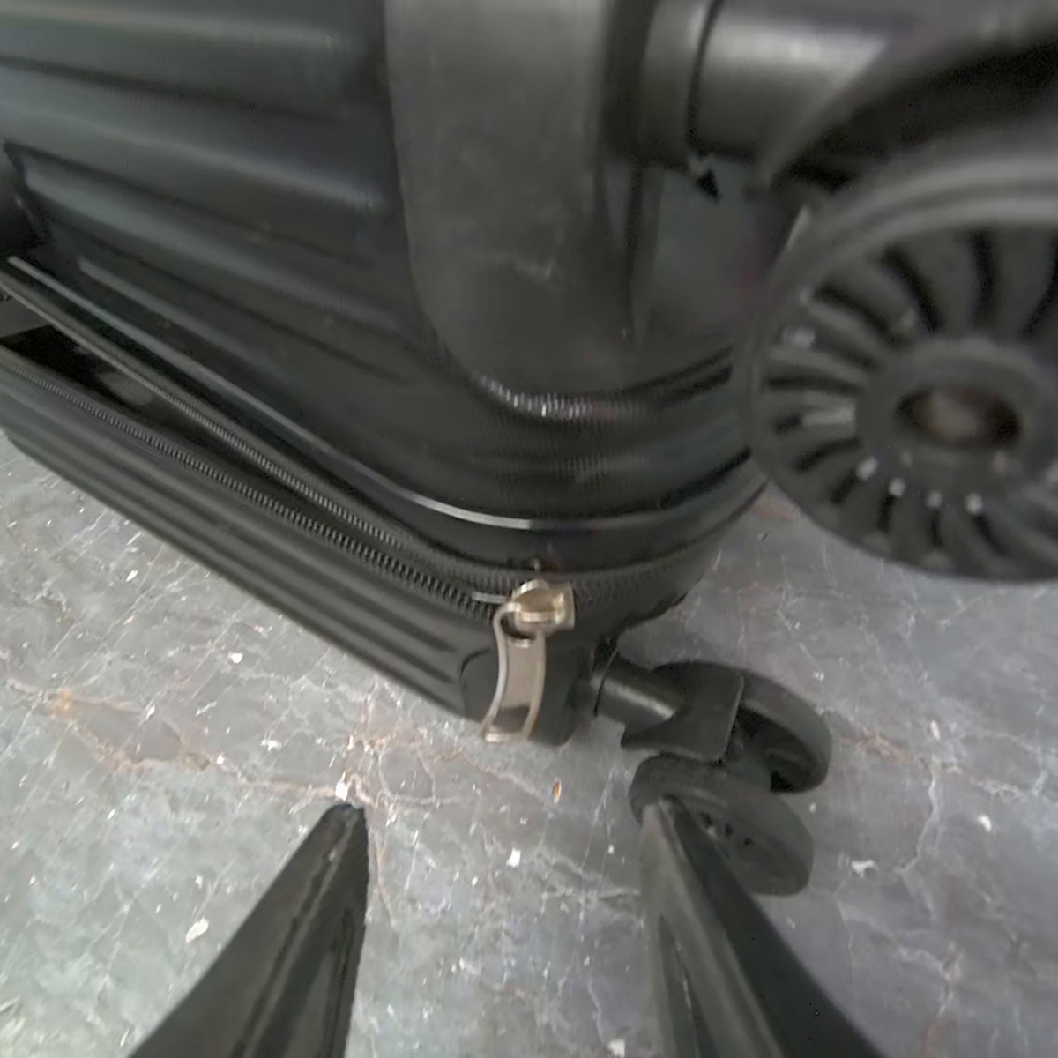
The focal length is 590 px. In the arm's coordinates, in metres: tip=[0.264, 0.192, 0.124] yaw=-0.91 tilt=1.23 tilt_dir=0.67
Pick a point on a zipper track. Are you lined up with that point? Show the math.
Zipper track: at (258, 487)
Where the gripper would land if lowered vertically: (513, 979)
Gap right in the picture ≈ -0.069 m
Gap up in the picture ≈ 0.087 m
Picture right, in the arm's axes = (cos(yaw), sin(yaw)) = (cos(-0.91), sin(-0.91)) = (0.614, -0.790)
Picture up, in the arm's axes = (-sin(yaw), cos(yaw)) = (0.790, 0.614)
Move = gap right * picture right + gap up * picture up = -0.069 * (0.614, -0.790) + 0.087 * (0.790, 0.614) = (0.026, 0.108) m
New position = tip + move = (0.264, 0.192) + (0.026, 0.108) = (0.290, 0.300) m
Distance to move = sqrt(0.026^2 + 0.108^2) = 0.111 m
Lined up (within 0.02 m)? 0.111 >= 0.02, so no
